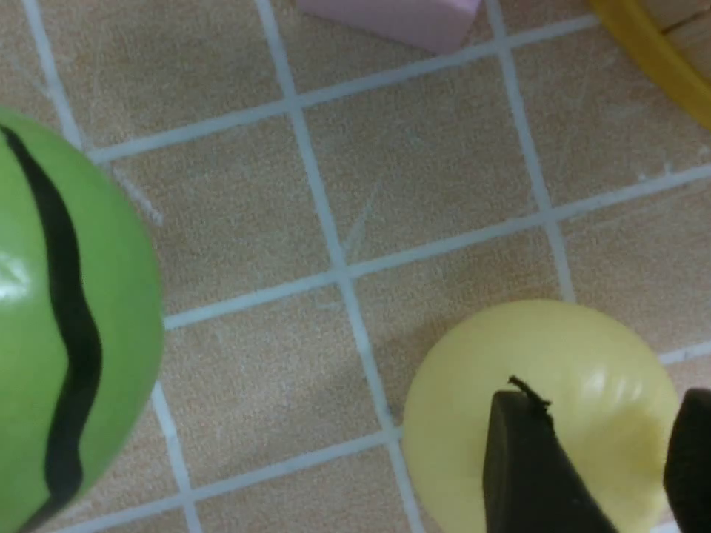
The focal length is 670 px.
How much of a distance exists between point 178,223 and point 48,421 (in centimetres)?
6.8

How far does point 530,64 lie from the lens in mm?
153

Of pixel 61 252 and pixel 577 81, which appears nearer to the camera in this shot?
pixel 61 252

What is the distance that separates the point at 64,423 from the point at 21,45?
0.095 m

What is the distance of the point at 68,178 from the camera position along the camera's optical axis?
0.331 feet

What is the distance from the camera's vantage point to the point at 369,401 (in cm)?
15.5

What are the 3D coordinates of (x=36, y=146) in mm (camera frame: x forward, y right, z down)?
(100, -48, -18)

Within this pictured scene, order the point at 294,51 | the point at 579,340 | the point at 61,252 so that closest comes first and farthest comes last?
the point at 61,252
the point at 579,340
the point at 294,51

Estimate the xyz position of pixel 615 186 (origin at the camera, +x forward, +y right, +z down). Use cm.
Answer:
(15.5, 6.0, -1.8)

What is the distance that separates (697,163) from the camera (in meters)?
0.156

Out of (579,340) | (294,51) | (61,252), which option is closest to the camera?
(61,252)

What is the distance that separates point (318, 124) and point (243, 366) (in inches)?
2.28

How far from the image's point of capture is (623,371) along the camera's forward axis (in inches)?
4.88

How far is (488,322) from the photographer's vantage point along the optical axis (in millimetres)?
134

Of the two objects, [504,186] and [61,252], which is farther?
[504,186]

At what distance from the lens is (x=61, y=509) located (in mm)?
104

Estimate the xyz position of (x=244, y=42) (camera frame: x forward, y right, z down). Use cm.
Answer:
(15.0, -2.5, -5.0)

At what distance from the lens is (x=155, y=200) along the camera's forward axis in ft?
0.494

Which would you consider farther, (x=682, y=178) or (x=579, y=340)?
(x=682, y=178)

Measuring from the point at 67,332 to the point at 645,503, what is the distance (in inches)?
4.03

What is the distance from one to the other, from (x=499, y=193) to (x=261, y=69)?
0.061 m

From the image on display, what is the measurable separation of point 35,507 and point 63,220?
4.2 centimetres

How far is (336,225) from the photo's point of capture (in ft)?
0.501
